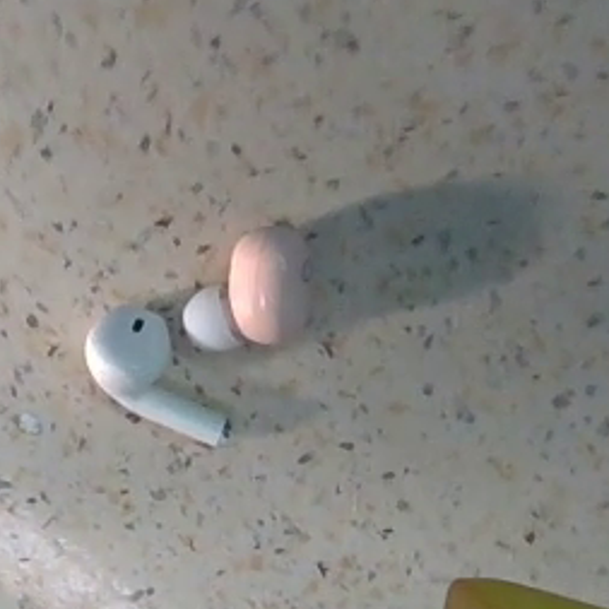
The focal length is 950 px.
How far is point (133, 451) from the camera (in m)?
0.185
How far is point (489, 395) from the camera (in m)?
0.181
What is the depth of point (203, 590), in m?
0.186
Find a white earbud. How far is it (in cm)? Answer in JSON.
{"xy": [128, 343], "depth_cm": 17.3}
